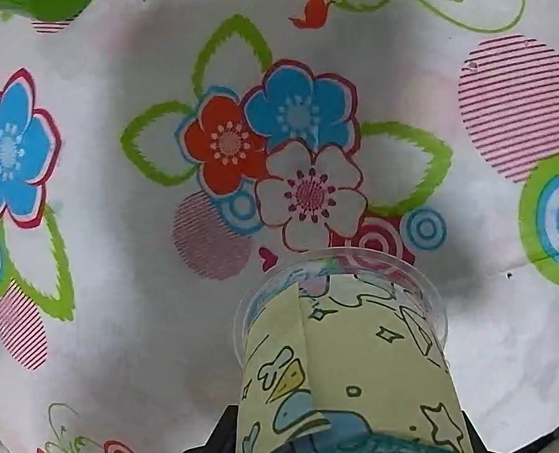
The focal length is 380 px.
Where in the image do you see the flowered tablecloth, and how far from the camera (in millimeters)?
(525,329), 132 millimeters

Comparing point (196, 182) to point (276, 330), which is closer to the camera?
point (276, 330)

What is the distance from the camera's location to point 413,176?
0.137 m

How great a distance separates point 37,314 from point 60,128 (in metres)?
0.107

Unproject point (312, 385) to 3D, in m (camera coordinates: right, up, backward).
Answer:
(0.006, -0.033, -0.075)

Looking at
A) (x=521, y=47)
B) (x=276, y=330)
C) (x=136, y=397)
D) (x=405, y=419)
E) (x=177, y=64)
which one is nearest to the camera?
(x=405, y=419)

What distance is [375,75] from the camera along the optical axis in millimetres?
134

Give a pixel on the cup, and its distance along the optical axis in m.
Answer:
(348, 410), 0.068 m

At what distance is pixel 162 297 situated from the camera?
0.170 meters

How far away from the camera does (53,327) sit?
192mm

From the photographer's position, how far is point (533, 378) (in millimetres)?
133

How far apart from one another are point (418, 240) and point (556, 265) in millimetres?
60

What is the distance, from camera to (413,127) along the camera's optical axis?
0.134 meters

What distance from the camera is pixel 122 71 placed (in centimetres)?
15.8

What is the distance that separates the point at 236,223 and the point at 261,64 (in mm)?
65

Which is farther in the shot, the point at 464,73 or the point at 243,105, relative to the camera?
the point at 243,105

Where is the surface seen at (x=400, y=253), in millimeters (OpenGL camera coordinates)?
(46, -10, -142)

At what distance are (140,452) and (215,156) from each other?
0.577 feet

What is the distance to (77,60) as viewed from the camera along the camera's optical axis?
0.163 meters
